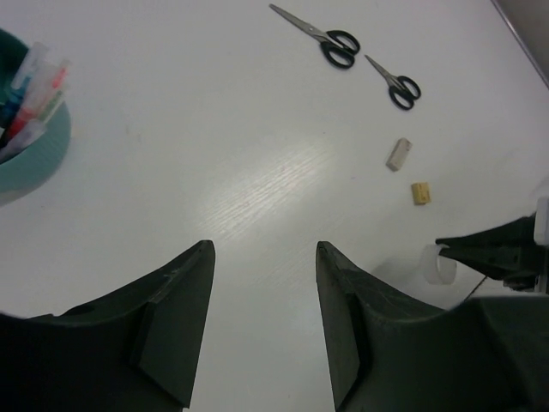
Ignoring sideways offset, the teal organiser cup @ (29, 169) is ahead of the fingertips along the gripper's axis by 15 centimeters.
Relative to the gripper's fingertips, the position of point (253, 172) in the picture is higher.
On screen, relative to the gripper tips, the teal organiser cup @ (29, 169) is higher.
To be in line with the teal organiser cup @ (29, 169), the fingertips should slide 24 centimeters to the left.
